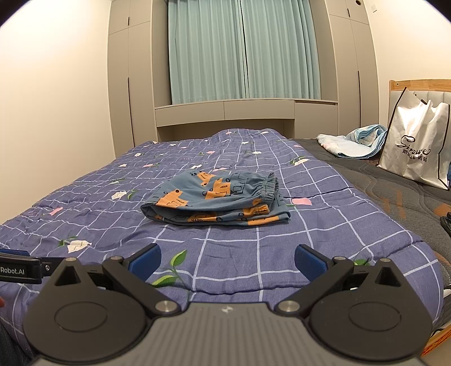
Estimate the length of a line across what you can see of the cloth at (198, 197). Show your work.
True size ~ 21.4 cm
Opposite edges: (150, 197), (282, 197)
Size in pixels = 282 - 150 = 132 px
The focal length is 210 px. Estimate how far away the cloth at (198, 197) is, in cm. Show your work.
Depth = focal length * true size / size in pixels = 210 * 21.4 / 132 = 34.0 cm
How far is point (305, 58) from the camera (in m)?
1.96
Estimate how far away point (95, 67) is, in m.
1.50
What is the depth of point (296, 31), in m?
1.82
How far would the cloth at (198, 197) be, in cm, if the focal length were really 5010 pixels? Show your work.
Depth = focal length * true size / size in pixels = 5010 * 21.4 / 132 = 812.2 cm
